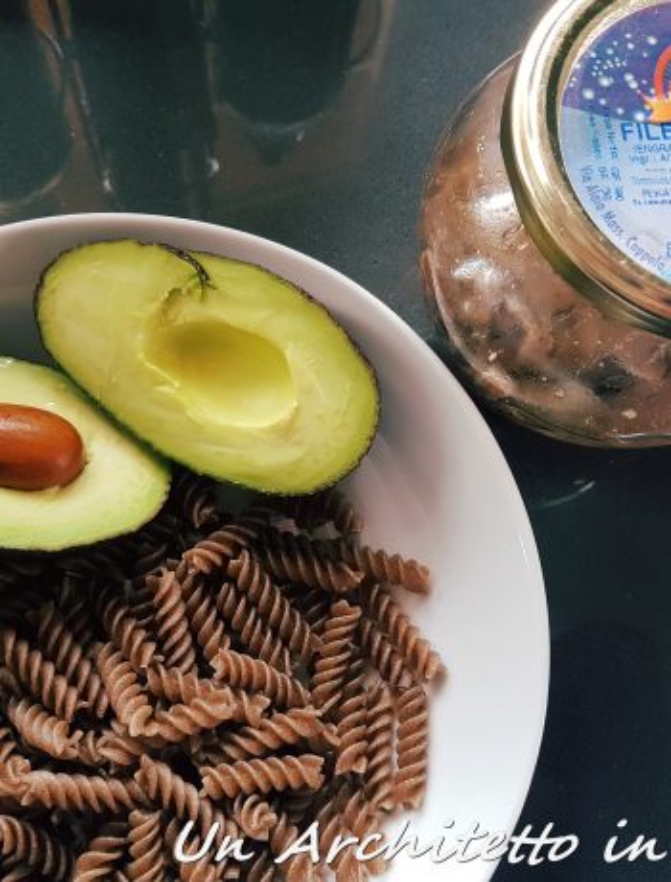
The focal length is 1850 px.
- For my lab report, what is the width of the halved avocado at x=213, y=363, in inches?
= 2.3
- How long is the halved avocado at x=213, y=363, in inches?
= 3.9
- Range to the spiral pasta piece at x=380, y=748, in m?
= 0.538
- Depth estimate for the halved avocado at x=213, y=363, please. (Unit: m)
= 0.522
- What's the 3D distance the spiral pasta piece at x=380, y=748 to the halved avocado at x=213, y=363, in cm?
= 12.2
